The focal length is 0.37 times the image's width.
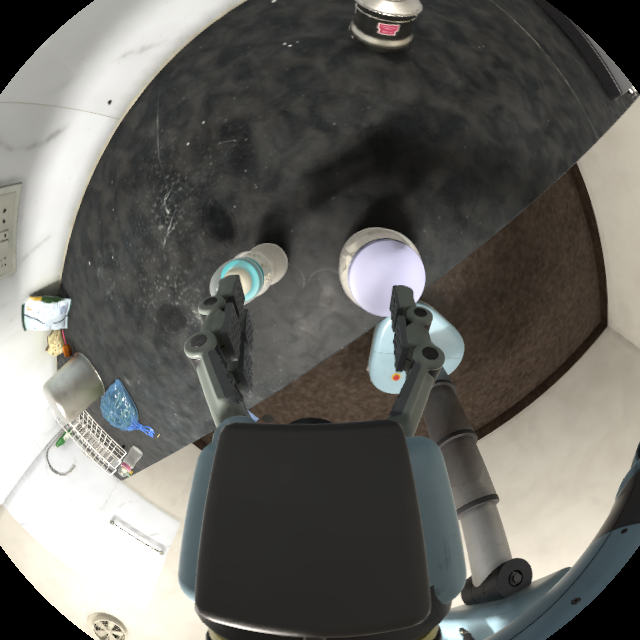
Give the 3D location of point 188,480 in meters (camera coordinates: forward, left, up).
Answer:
(1.531, 1.172, -1.430)

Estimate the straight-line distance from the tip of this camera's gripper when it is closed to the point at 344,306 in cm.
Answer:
19.4

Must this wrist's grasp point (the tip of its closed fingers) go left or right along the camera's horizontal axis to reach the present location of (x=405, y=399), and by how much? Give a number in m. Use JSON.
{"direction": "right", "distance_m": 0.032}

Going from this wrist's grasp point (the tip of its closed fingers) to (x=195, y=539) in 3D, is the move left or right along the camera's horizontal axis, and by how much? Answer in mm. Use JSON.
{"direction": "left", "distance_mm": 27}

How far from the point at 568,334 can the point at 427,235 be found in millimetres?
2072

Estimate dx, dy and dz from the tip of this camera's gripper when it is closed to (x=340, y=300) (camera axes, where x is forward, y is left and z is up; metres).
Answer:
(0.187, -0.030, 0.018)

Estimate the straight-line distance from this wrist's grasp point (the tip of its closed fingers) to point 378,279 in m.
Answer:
0.092

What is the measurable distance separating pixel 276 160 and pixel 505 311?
4.974ft

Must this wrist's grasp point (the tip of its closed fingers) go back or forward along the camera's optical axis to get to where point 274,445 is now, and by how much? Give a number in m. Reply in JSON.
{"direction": "back", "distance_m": 0.113}

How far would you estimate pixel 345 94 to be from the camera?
0.212 m

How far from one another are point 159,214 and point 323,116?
0.292 metres

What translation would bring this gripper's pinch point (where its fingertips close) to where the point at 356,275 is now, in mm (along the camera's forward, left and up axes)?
(68, -35, 31)

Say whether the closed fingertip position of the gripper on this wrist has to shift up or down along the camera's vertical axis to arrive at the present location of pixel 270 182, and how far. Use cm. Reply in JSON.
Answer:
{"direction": "up", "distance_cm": 17.3}

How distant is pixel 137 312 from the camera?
377 mm

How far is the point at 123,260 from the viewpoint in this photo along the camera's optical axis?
33.4 cm

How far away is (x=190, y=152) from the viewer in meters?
0.256

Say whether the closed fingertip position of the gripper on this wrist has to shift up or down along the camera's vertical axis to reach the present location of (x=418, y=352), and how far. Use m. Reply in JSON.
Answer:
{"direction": "down", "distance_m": 0.024}

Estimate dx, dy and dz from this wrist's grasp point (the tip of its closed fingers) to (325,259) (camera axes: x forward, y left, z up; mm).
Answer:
(166, -8, 71)

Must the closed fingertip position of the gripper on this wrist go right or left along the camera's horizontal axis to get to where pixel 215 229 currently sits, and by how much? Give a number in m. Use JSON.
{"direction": "left", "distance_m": 0.151}

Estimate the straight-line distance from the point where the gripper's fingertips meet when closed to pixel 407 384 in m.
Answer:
0.079
